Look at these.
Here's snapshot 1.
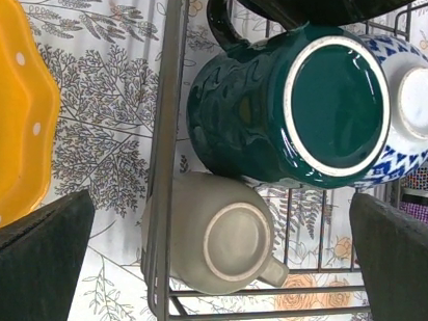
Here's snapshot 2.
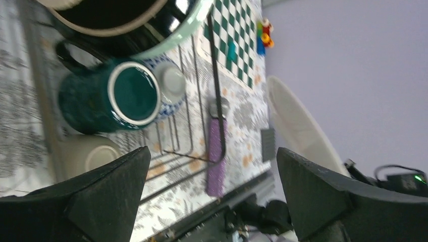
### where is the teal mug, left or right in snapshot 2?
Left

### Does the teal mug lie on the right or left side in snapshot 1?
Right

